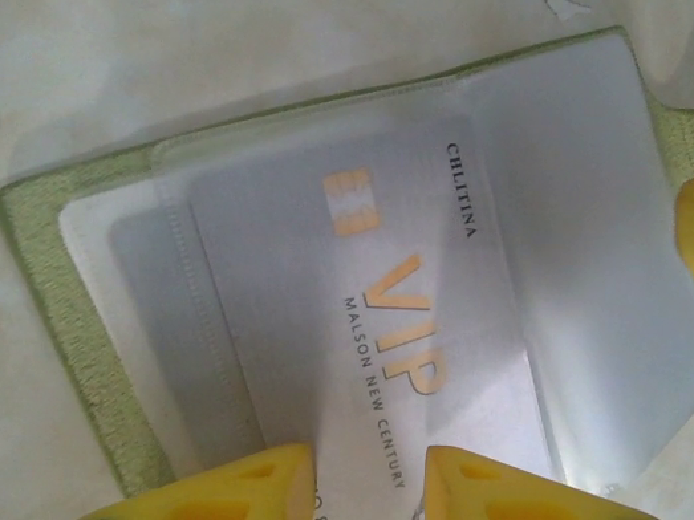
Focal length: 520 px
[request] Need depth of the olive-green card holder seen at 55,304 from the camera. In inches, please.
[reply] about 3 inches
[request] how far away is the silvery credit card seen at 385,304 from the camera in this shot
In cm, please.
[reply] about 10 centimeters
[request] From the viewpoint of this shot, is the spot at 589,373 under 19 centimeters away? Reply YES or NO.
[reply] YES
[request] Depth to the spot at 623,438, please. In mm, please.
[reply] about 119 millimeters
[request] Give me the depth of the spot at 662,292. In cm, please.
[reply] about 13 centimeters
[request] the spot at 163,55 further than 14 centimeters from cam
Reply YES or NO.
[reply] NO
